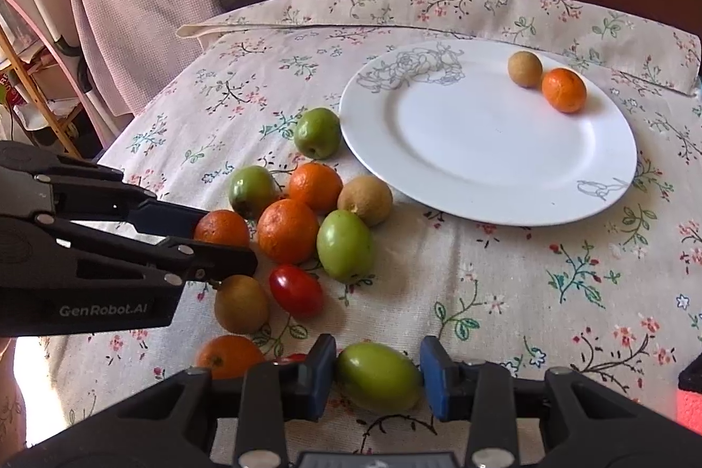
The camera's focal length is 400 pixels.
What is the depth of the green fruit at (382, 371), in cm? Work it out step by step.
Physical size ≈ 2.3 cm
Endpoints: (363, 408), (394, 349)
Size in the image = √((394 - 363)² + (408 - 349)²) = 67 px
Distance from the camera = focal length × physical size / size in the image = 400 × 2.3 / 67 = 13.7 cm
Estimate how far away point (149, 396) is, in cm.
7.1
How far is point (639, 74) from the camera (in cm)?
29.5
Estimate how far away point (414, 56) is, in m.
0.288
